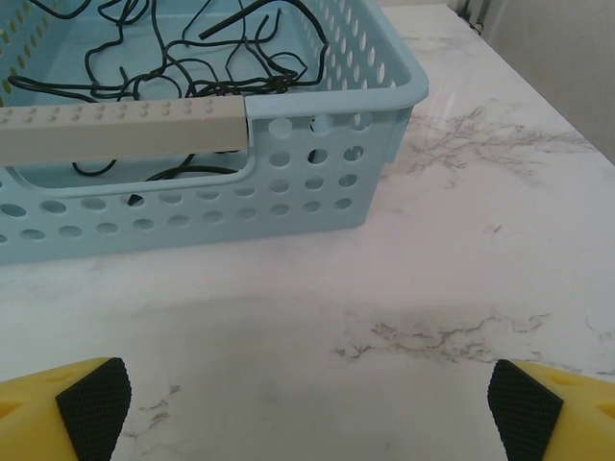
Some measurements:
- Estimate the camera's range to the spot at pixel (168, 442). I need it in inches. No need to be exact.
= 5
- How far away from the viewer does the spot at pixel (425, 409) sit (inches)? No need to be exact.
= 6
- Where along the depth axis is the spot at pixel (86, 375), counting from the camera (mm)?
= 79
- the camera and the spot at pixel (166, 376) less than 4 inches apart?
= no
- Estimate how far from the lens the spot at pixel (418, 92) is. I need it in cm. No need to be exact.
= 13
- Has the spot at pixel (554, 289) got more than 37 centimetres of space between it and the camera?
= no
